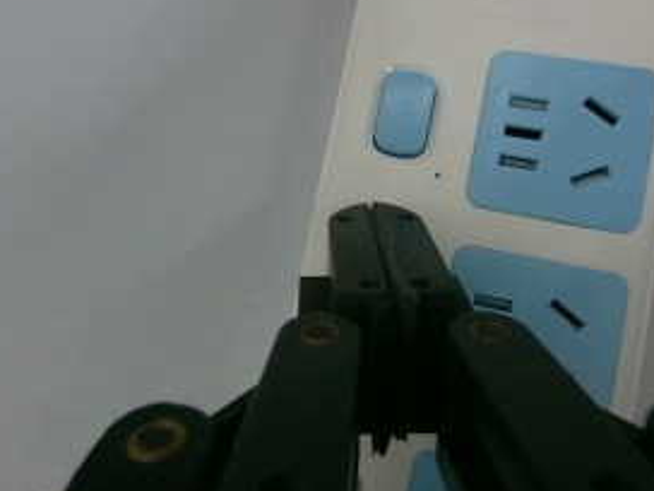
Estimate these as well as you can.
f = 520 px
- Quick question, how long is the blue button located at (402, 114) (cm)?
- Approximately 1.9 cm.
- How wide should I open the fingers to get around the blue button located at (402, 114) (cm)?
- Approximately 1.2 cm.
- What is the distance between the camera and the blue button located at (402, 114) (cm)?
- Approximately 11.7 cm.
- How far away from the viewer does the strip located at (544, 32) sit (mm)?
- Approximately 114 mm.
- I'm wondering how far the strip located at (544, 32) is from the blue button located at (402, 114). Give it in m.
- Approximately 0.035 m.
